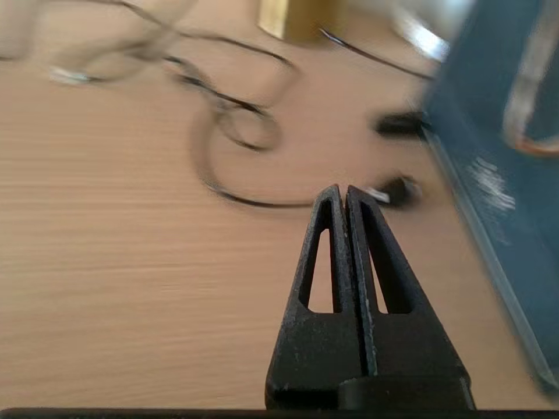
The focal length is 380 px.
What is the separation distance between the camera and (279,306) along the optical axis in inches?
10.30

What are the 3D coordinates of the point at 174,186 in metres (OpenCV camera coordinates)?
(-0.083, -0.018, 0.308)

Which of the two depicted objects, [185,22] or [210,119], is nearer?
[210,119]

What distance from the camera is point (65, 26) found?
0.410 meters

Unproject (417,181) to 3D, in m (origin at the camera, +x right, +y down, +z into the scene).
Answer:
(0.134, -0.027, 0.357)

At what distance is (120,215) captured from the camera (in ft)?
0.935

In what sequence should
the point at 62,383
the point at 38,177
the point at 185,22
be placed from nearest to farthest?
the point at 62,383
the point at 38,177
the point at 185,22

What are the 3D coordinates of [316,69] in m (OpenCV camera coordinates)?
(0.043, -0.165, 0.442)

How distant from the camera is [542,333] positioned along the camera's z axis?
25.3 centimetres

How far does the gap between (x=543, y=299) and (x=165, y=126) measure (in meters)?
0.334

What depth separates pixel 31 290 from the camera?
0.243 metres

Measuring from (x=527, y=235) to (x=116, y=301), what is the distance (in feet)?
0.954

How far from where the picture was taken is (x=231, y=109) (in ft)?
1.226

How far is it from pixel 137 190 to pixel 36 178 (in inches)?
2.77

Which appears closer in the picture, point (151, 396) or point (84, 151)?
point (151, 396)

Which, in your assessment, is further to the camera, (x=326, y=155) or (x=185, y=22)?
(x=185, y=22)

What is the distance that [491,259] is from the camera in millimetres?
303

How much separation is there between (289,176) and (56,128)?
0.195m

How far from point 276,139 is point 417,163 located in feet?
0.472

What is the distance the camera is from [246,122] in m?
0.367

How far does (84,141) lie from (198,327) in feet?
0.608

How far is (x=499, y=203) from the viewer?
0.295 meters

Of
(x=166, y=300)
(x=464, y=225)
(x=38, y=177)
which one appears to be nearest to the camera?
(x=166, y=300)
